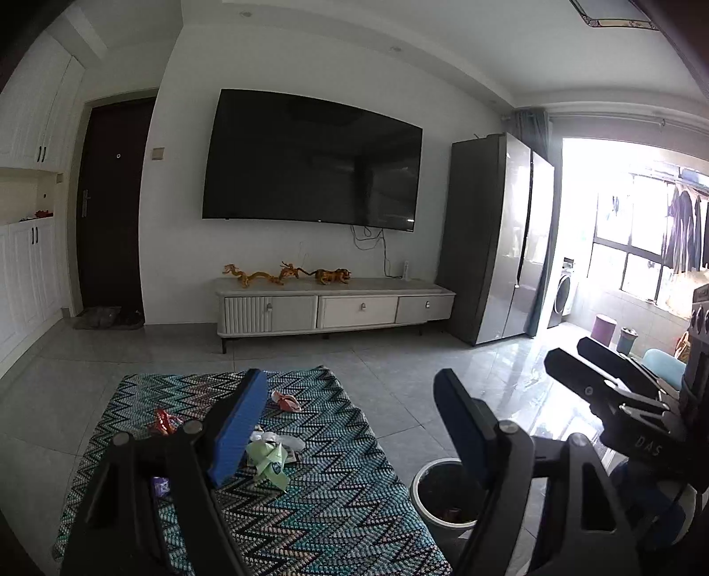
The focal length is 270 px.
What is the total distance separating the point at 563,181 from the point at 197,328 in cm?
352.4

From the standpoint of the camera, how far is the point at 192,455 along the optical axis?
6.6cm

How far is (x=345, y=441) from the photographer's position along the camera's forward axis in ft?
1.545

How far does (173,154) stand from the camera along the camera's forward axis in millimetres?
1302

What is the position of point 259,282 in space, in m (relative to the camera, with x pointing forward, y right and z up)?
(1.653, -0.579, 0.097)

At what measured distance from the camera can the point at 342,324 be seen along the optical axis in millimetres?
1843

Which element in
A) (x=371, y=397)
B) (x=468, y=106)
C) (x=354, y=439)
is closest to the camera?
(x=354, y=439)

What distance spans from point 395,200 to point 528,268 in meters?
1.353

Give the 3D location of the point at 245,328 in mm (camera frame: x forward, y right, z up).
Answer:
(1559, -638, -180)

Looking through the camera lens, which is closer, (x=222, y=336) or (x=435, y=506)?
(x=435, y=506)

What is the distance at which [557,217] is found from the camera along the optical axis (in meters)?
2.042

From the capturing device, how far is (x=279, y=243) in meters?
1.773

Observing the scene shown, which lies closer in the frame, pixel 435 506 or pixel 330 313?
pixel 435 506

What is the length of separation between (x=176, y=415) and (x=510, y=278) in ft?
7.619

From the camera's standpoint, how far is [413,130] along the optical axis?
1827 mm

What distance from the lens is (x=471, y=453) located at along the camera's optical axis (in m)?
0.080

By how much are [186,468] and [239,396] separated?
0.134 feet
